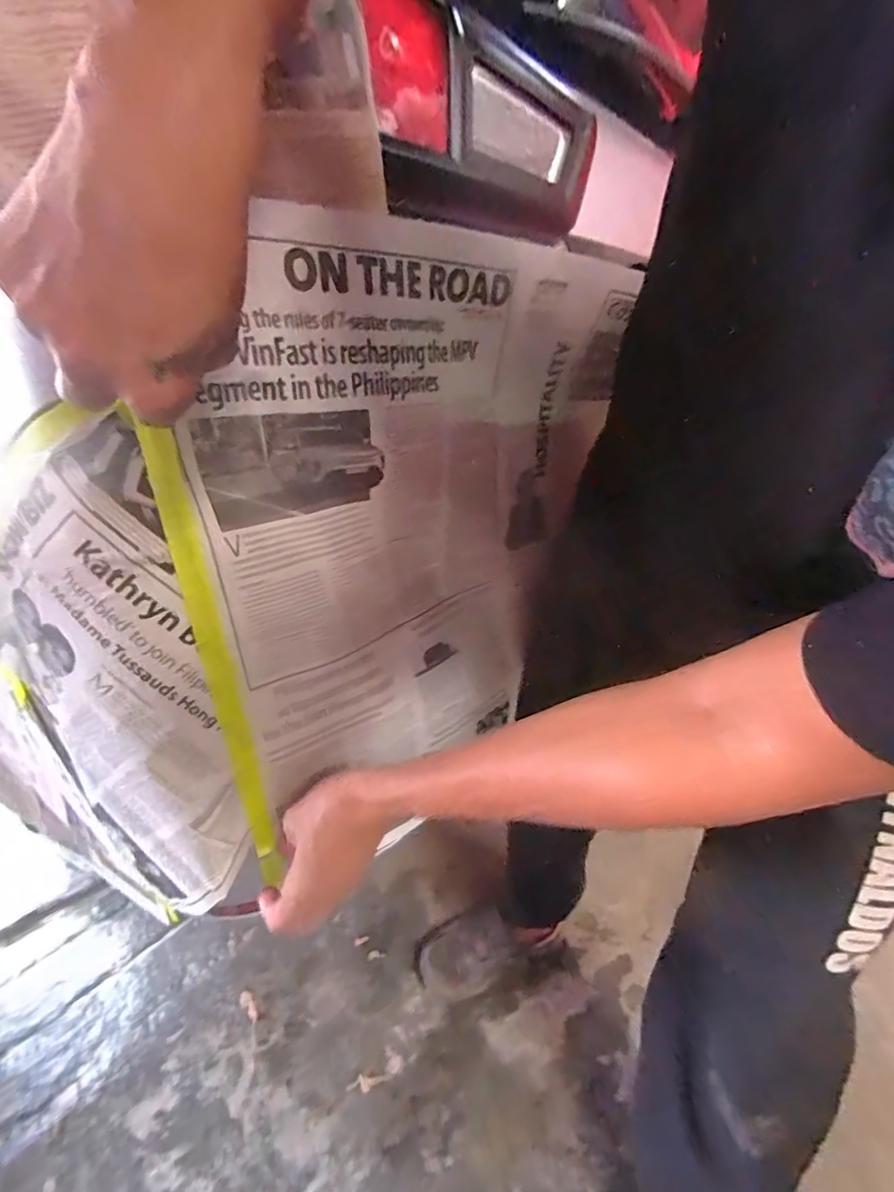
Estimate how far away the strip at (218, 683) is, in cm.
37.4
